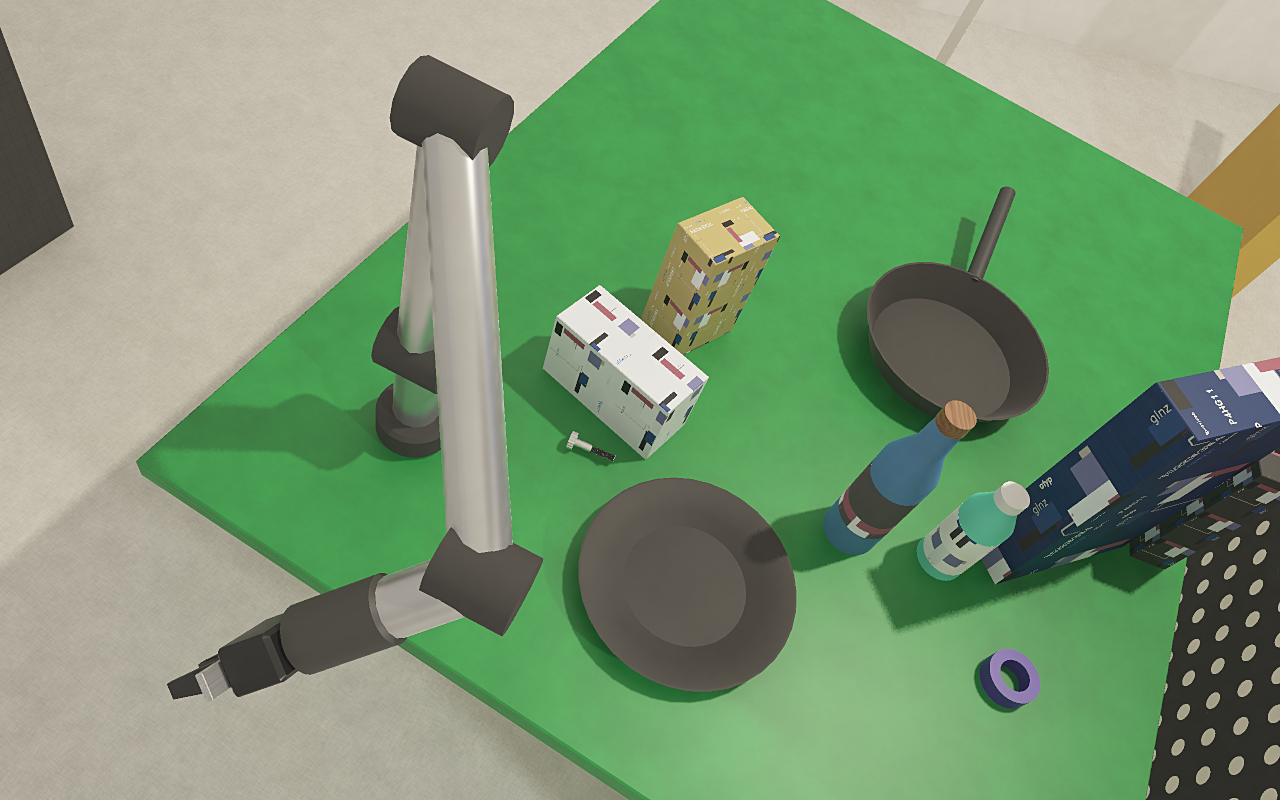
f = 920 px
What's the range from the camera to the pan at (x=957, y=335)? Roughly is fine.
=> 47 inches
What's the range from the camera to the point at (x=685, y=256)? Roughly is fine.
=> 38 inches
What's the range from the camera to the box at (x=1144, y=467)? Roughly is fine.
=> 32 inches
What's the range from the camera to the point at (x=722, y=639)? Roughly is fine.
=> 35 inches
